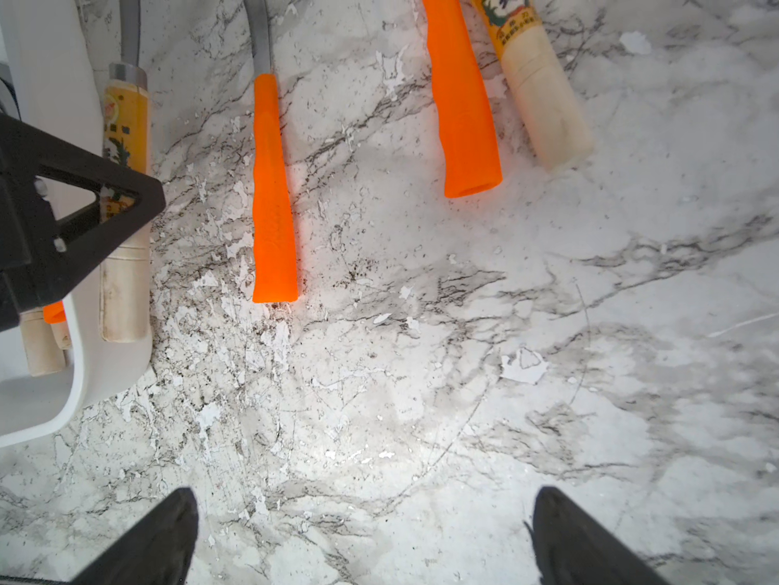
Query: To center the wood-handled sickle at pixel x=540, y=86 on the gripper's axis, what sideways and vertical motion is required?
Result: Right 89 millimetres, up 103 millimetres.
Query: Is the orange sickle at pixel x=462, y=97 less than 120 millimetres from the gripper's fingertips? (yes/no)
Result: No.
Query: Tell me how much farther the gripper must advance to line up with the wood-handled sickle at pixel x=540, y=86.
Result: 138 millimetres.
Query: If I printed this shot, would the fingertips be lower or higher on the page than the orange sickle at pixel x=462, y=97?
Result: Lower.
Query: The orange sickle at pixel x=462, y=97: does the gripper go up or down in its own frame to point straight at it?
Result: Up.
